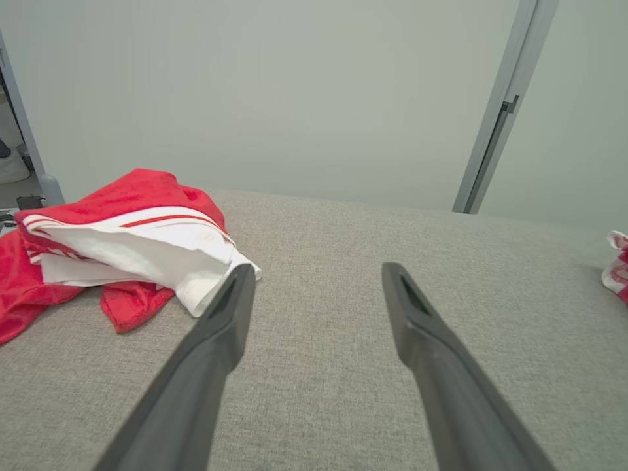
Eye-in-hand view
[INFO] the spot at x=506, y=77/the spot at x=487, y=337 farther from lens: The spot at x=506, y=77.
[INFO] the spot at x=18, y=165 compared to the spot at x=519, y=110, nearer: The spot at x=519, y=110.
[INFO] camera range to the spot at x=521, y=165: 67.2 cm.
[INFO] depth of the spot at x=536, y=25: 54.0 cm.
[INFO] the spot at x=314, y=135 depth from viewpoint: 65.9 cm.
